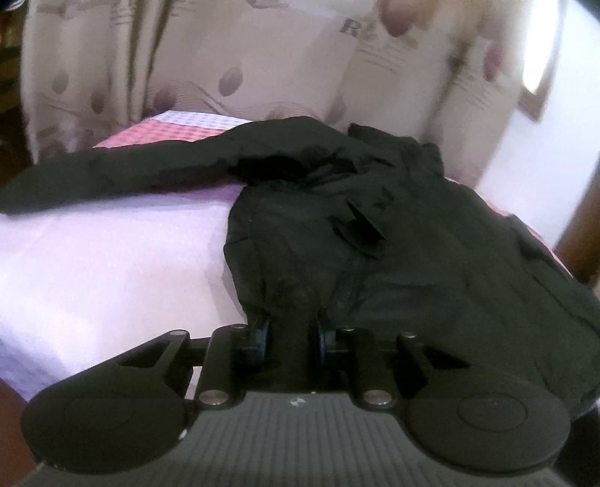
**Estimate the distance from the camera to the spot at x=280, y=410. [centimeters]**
6 cm

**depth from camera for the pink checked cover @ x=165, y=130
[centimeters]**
46 cm

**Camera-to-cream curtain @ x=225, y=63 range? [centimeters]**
53 cm

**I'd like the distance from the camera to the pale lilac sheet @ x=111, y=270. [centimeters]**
19 cm

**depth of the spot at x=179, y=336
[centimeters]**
9 cm

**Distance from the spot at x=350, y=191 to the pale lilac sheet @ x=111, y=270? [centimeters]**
27 cm

